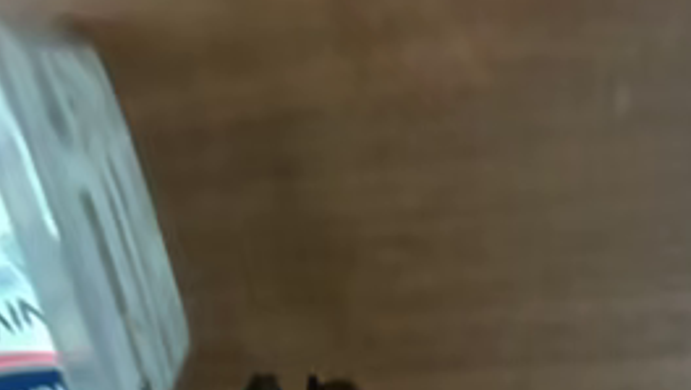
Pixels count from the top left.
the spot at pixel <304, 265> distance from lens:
25.6cm
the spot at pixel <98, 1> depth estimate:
24.0cm
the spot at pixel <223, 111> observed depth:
24.7cm
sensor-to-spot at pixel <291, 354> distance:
26.3cm
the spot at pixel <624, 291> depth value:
25.7cm
